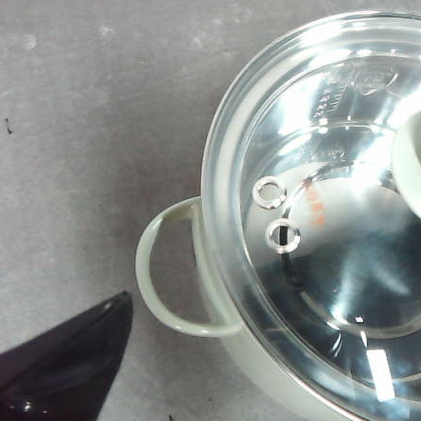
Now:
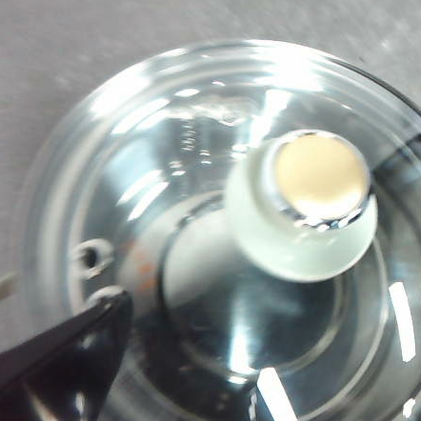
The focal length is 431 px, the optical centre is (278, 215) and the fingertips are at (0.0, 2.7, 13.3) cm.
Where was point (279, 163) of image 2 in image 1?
out of view
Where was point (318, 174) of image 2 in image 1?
out of view
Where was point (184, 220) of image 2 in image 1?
[310, 179]
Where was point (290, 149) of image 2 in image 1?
out of view
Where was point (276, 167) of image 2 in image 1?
out of view
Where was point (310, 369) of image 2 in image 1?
[400, 340]
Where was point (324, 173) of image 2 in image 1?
out of view
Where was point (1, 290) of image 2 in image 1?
[176, 212]
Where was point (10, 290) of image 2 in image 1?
[184, 212]
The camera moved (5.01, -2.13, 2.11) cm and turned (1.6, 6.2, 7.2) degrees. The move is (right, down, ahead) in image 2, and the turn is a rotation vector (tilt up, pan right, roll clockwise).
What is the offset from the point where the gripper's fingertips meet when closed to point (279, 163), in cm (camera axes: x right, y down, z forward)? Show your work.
Match in image 1: out of view, so can't triangulate
Estimated depth: about 17.2 cm
Right of the camera = (x - centre x) * depth / focal length = (279 - 278) * 17.2 / 431 = 0.0 cm
Down from the camera = (y - centre y) * depth / focal length = (163 - 215) * 17.2 / 431 = -2.1 cm
From the fingertips = (right, down, depth) - fingertips = (0.0, -2.1, 17.2) - (0.0, 2.7, 13.3) = (0.0, -4.8, 3.9) cm
Between the fingers? no
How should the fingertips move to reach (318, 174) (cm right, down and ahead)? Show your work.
Match in image 1: out of view, so can't triangulate
Estimated depth: about 17.2 cm
Right of the camera = (x - centre x) * depth / focal length = (318 - 278) * 17.2 / 431 = 1.6 cm
Down from the camera = (y - centre y) * depth / focal length = (174 - 215) * 17.2 / 431 = -1.6 cm
From the fingertips = (right, down, depth) - fingertips = (1.6, -1.6, 17.2) - (0.0, 2.7, 13.3) = (1.6, -4.3, 3.9) cm
Between the fingers? no
